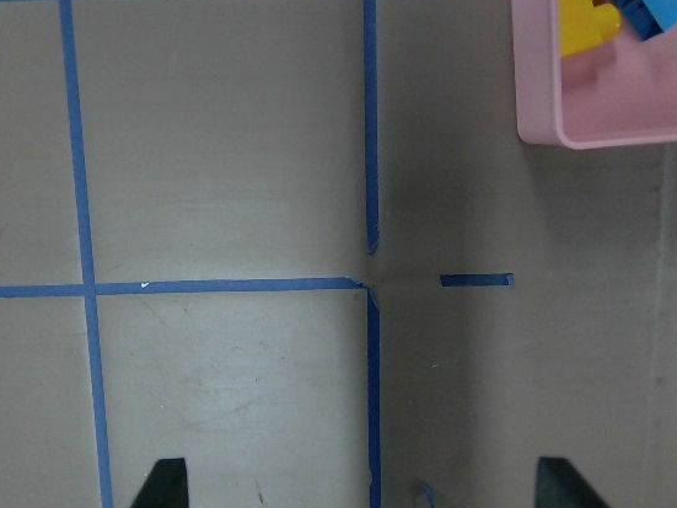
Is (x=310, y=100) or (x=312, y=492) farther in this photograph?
(x=312, y=492)

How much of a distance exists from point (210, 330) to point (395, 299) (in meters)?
0.16

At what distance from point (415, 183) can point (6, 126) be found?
13.31 inches

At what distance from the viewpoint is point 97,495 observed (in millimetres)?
503

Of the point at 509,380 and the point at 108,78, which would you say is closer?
the point at 108,78

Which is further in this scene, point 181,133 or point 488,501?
point 488,501

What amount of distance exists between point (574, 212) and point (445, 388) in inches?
7.18

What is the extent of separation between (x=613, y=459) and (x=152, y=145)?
47.9 centimetres

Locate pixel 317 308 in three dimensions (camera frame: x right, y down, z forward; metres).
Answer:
(-0.018, 0.046, 0.484)

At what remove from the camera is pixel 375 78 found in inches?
18.08

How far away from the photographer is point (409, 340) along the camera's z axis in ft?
1.60

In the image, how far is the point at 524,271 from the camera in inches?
18.97

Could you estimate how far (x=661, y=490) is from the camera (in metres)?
0.51

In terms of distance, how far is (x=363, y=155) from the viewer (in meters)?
0.47

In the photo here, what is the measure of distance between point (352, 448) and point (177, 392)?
0.527 ft

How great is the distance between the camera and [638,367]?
494mm

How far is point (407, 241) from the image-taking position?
477 millimetres

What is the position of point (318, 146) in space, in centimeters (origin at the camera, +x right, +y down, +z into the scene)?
(-1.6, -8.7, 46.6)

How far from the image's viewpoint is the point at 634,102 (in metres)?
0.46

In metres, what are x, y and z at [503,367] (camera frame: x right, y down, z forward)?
(0.141, 0.097, 0.493)

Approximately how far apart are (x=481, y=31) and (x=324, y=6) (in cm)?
12.5
